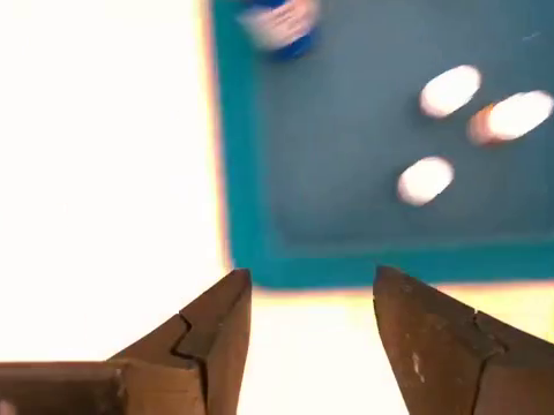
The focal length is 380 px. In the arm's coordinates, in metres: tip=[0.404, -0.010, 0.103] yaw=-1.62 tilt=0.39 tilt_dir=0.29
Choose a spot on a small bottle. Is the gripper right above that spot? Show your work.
Small bottle: pixel (279, 21)
Going straight down, the gripper lands at: (318, 247)
Error right in the picture ≈ -0.016 m
Error up in the picture ≈ 0.106 m
Picture right, in the arm's axes = (cos(yaw), sin(yaw)) = (cos(-1.62), sin(-1.62)) = (-0.049, -0.999)
Picture up, in the arm's axes = (-sin(yaw), cos(yaw)) = (0.999, -0.049)
Move = error right × picture right + error up × picture up = -0.016 × (-0.049, -0.999) + 0.106 × (0.999, -0.049) = (0.107, 0.011) m
Goal = tip + move = (0.404, -0.010) + (0.107, 0.011) = (0.511, 0.001) m
Distance to move = √(0.107² + 0.011²) = 0.108 m
Lined up (within 0.02 m)? 0.108 ≥ 0.02, so no
